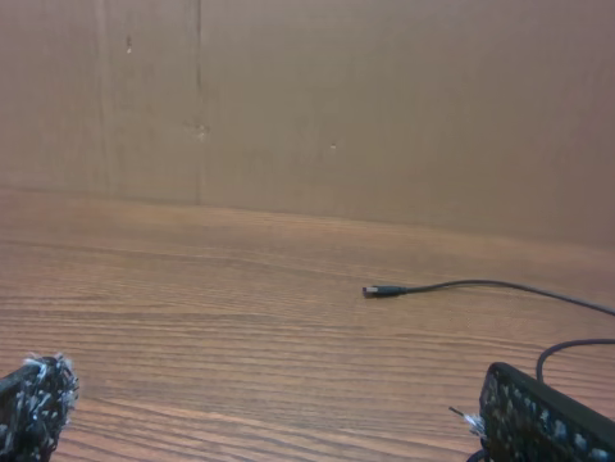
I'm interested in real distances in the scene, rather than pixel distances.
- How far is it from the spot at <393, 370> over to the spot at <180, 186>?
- 17 inches
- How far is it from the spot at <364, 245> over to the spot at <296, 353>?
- 9 inches
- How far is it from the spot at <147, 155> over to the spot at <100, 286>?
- 10 inches
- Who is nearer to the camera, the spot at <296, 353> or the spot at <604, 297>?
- the spot at <296, 353>
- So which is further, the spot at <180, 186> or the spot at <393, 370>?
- the spot at <180, 186>
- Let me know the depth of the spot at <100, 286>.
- 17 inches
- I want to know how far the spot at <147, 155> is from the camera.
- 24 inches
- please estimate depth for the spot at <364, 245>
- 22 inches
